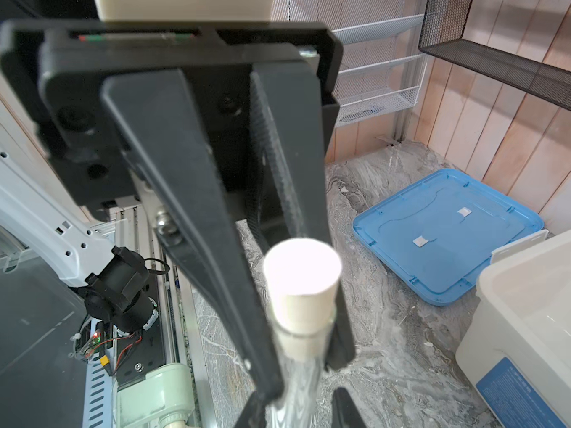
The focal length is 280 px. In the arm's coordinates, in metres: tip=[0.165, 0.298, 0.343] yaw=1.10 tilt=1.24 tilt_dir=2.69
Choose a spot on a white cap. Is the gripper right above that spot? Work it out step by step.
White cap: at (288, 273)
Spot straight below the gripper: (294, 404)
Gap right in the picture ≈ 0.003 m
Gap up in the picture ≈ 0.004 m
Picture right, in the arm's axes = (cos(yaw), sin(yaw)) = (cos(1.10), sin(1.10)) = (0.454, 0.891)
Picture up, in the arm's axes = (-sin(yaw), cos(yaw)) = (-0.891, 0.454)
Move = gap right × picture right + gap up × picture up = 0.003 × (0.454, 0.891) + 0.004 × (-0.891, 0.454) = (-0.002, 0.004) m
Goal = tip + move = (0.165, 0.298) + (-0.002, 0.004) = (0.163, 0.302) m
Length of the move = √((-0.002)² + 0.004²) = 0.004 m
Lined up (within 0.02 m)? 0.004 < 0.02, so yes
